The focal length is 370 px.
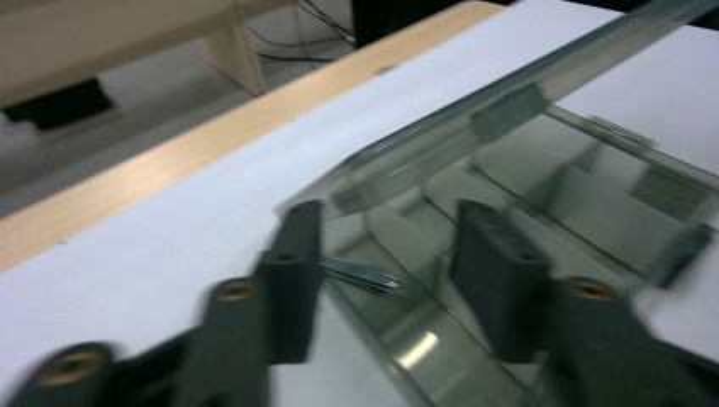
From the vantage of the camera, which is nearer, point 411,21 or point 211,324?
point 211,324

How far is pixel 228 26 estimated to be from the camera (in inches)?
57.60

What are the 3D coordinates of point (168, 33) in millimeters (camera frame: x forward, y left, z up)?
(1345, 697, 629)

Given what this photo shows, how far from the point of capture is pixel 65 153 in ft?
4.97

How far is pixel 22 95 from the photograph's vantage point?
3.894ft

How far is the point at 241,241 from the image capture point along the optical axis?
0.24 metres

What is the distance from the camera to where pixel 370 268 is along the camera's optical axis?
0.21 m

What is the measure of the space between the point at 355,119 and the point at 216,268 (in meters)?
0.18

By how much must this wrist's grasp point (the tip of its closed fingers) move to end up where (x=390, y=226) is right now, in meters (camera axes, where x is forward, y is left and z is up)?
(0.089, -0.007, -0.006)

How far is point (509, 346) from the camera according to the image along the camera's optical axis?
72 millimetres

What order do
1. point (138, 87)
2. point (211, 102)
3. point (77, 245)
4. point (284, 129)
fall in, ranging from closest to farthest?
point (77, 245), point (284, 129), point (211, 102), point (138, 87)

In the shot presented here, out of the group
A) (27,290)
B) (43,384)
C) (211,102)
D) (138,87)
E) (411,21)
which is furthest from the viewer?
(138,87)

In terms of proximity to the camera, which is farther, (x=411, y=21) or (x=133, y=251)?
(x=411, y=21)

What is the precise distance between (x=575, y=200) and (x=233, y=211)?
0.22 meters

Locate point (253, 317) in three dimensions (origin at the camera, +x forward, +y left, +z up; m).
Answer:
(0.065, 0.019, -0.021)

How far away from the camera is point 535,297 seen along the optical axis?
0.07 m

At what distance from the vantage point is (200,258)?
23.7 centimetres

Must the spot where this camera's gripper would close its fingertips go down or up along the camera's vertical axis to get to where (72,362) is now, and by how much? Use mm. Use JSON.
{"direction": "down", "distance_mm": 19}

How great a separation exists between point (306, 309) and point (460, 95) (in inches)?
12.22

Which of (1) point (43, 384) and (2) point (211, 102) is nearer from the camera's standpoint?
(1) point (43, 384)

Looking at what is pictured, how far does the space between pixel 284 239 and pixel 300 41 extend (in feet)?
7.10

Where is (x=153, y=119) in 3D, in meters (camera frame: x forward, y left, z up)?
(1.641, 0.918, 0.376)

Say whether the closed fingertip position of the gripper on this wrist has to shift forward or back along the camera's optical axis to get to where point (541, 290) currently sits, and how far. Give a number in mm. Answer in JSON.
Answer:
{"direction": "back", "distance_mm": 43}

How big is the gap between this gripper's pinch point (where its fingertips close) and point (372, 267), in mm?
101

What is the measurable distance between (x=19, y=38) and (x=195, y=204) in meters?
1.31

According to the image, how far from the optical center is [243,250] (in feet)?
0.78

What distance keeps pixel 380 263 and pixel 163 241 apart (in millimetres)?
151
